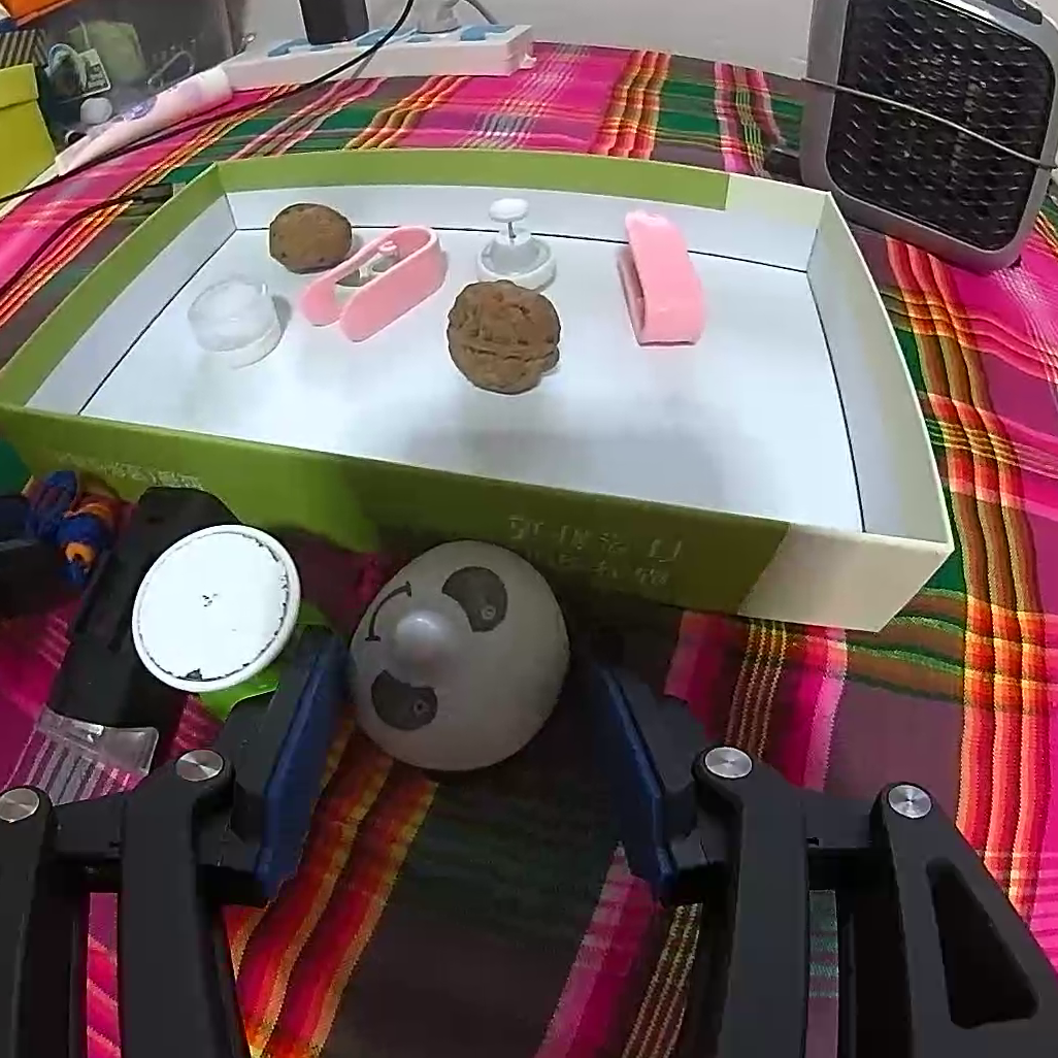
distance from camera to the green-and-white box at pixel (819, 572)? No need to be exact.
About 11 cm from the camera.
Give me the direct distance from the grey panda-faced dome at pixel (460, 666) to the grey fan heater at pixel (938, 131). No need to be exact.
Around 26 cm, point to point.
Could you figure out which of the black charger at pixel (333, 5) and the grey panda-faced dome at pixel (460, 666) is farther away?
The more distant is the black charger.
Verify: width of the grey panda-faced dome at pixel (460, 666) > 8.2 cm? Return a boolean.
false
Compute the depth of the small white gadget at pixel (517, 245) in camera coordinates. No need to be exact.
About 19 cm.
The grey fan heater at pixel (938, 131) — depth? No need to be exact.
That's 17 cm.
